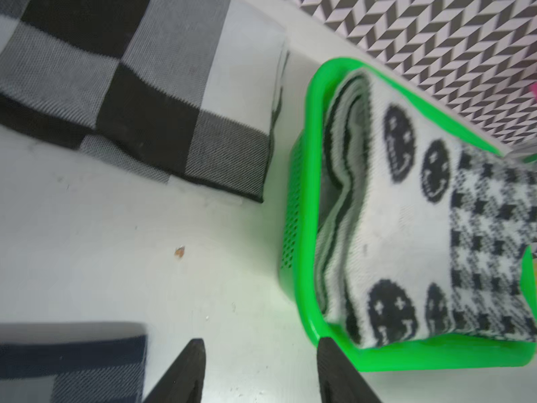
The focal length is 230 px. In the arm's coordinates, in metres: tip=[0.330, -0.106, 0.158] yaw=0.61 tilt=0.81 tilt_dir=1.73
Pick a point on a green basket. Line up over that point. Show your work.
Green basket: pixel (449, 350)
Where the gripper would land: (180, 297)
Offset right in the image: about 0.262 m
Offset up in the image: about -0.053 m
Image right, in the arm's axes = (cos(yaw), sin(yaw)) = (cos(0.61), sin(0.61)) = (0.820, 0.573)
Image up, in the arm's axes = (-sin(yaw), cos(yaw)) = (-0.573, 0.820)
Move = offset right * image right + offset up * image up = 0.262 * (0.820, 0.573) + (-0.053) * (-0.573, 0.820) = (0.245, 0.107) m
Goal = tip + move = (0.330, -0.106) + (0.245, 0.107) = (0.575, 0.001) m
Length of the move = sqrt(0.245^2 + 0.107^2) = 0.267 m
Already lined up (within 0.02 m)? 0.267 >= 0.02, so no
